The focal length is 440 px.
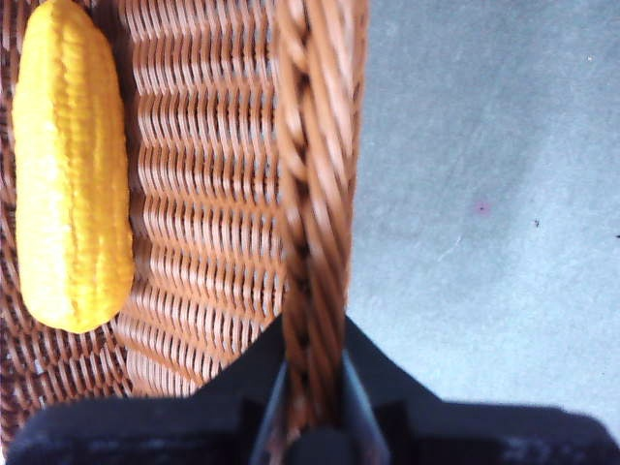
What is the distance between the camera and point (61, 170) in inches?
7.06

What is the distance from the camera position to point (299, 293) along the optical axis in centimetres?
9.4

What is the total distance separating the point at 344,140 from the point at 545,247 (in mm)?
271

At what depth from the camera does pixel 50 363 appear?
0.231 meters

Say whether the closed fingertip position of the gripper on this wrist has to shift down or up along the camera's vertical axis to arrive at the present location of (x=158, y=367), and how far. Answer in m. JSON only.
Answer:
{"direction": "down", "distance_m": 0.040}

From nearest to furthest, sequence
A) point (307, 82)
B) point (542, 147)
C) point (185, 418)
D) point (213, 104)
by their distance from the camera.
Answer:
point (185, 418) < point (307, 82) < point (213, 104) < point (542, 147)

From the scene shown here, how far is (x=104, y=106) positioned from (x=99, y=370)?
13.9 centimetres

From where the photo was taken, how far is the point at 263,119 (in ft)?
0.526

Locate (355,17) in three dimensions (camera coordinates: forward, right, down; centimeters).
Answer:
(8.1, 0.7, -4.0)

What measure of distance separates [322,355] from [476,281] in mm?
250

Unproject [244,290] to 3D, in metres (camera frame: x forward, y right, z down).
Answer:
(0.175, -0.029, 0.024)

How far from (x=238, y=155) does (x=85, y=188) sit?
7.0 centimetres

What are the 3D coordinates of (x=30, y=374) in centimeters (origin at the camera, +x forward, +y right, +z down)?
(22.8, -15.0, 7.5)

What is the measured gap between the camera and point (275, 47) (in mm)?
154

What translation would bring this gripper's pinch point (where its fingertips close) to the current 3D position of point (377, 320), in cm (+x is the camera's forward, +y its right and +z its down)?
(20.1, 4.6, 4.2)

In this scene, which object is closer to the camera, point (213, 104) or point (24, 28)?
point (213, 104)

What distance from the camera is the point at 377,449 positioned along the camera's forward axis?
0.216ft

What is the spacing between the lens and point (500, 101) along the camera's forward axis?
0.301 meters

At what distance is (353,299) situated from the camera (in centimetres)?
33.6

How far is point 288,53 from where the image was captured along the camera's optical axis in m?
0.086

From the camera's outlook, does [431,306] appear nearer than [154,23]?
No

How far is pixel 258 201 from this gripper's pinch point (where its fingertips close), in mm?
55

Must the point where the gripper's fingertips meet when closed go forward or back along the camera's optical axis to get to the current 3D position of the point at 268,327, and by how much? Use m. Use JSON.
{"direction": "back", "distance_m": 0.023}

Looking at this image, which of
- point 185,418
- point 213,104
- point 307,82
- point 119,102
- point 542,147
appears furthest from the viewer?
point 542,147

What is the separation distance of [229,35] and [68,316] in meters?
0.134

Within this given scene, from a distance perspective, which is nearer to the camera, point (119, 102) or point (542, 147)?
point (119, 102)

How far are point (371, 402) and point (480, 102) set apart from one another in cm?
27.8
